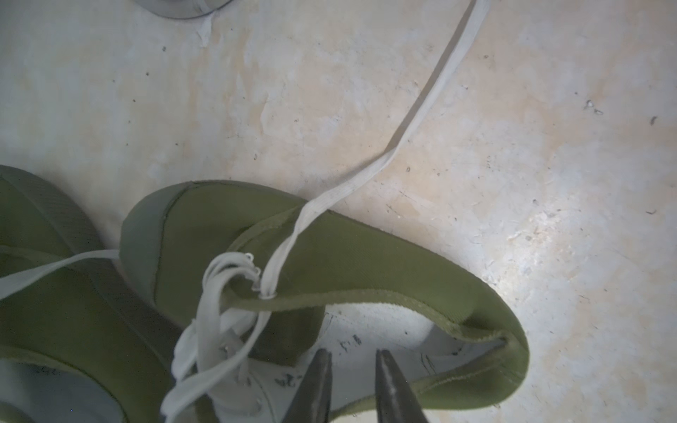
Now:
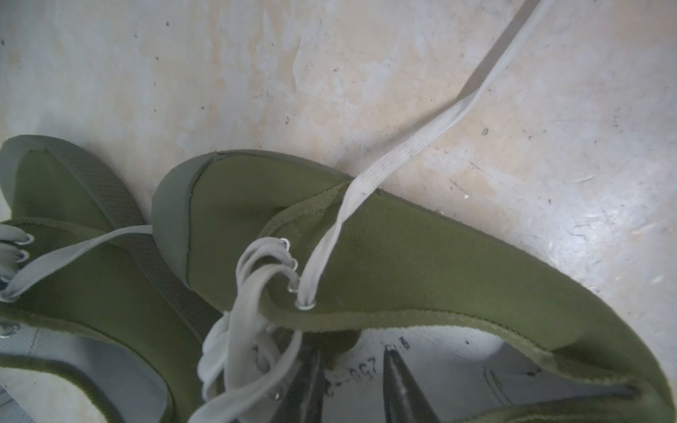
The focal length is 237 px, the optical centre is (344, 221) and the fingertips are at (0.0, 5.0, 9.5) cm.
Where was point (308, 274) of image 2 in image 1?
[268, 271]
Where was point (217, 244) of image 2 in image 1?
[189, 260]
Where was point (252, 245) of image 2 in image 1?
[217, 258]
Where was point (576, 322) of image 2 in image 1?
[470, 300]
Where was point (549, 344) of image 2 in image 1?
[456, 318]
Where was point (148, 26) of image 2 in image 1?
[128, 74]
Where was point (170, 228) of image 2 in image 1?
[139, 250]
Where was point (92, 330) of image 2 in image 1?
[44, 356]
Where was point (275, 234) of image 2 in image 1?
[241, 249]
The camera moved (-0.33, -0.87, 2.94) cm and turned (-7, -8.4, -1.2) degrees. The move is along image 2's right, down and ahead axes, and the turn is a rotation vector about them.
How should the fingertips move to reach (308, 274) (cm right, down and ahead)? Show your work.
Match in image 1: (268, 271)
Lens distortion: small, but non-square pixels can throw off triangulation
Depth: about 9.6 cm
Right of the camera: about -1.5 cm
Down from the camera: about 2.0 cm
From the fingertips = (right, down, depth) - fingertips = (-1.5, 2.0, 9.6) - (0.0, 5.0, 9.5) = (-1.5, -3.0, 0.1) cm
Would the fingertips close on that exact spot? no
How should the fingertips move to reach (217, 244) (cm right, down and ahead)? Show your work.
Match in image 1: (189, 260)
Lens distortion: small
With the camera's turn undone = (189, 260) rotated by (7, 8.4, 1.2) degrees = (236, 226)
Shift in x = 236 - 217 = 19 px
Pixels from centre = 236 - 344 = -108 px
Depth = (focal length * move right - pixels from centre * move ahead) / shift = (237 * (-0.33) - (-108) * 2.94) / 19 = (-78.21 - (-317.52)) / 19 = 239.31 / 19 = 12.6 cm
Right of the camera = (x - centre x) * depth / focal length = (217 - 344) * 12.6 / 237 = -6.8 cm
Down from the camera = (y - centre y) * depth / focal length = (244 - 221) * 12.6 / 237 = 1.2 cm
From the fingertips = (right, down, depth) - fingertips = (-6.8, 1.2, 12.6) - (0.0, 5.0, 9.5) = (-6.8, -3.8, 3.1) cm
Would the fingertips close on that exact spot? no
